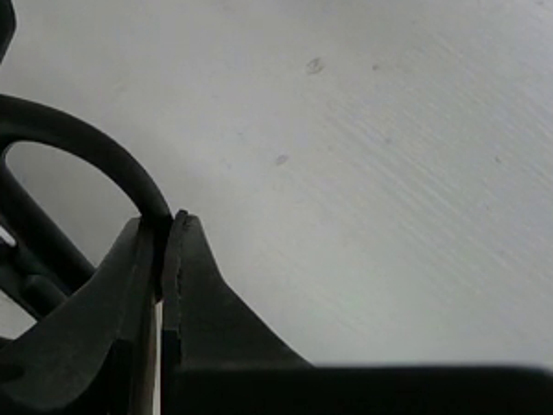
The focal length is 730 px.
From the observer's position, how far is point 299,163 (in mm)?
339

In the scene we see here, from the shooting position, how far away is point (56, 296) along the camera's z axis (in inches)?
5.77

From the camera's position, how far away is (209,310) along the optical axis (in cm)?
9.4

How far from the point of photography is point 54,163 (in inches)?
13.86

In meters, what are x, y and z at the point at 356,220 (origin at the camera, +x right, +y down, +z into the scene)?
(0.036, 0.005, 0.342)

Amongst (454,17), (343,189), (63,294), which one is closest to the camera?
(63,294)

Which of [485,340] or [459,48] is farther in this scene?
[485,340]

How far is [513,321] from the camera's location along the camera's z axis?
344 mm

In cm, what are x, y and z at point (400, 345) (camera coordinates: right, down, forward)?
(5.6, 6.3, 35.3)

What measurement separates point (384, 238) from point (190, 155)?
9.7 centimetres

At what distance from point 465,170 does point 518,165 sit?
22 millimetres

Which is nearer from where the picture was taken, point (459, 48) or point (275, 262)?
point (459, 48)

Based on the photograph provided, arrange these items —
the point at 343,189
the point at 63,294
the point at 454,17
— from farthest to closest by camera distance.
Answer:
the point at 343,189, the point at 454,17, the point at 63,294

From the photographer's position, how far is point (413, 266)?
344mm

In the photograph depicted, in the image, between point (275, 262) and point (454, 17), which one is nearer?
point (454, 17)

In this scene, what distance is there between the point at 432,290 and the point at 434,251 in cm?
1.8

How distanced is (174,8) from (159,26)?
0.036ft

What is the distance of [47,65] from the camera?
34.2cm

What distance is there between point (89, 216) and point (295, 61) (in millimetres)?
126

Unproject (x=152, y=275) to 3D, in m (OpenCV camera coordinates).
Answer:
(-0.019, 0.010, 0.111)

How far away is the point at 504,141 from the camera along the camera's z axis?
32.8 cm

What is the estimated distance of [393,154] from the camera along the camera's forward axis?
33.4 cm
